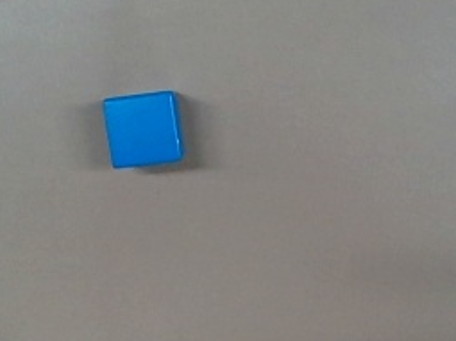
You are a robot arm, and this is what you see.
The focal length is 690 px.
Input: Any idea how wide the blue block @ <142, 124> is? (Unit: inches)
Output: 2.0 in
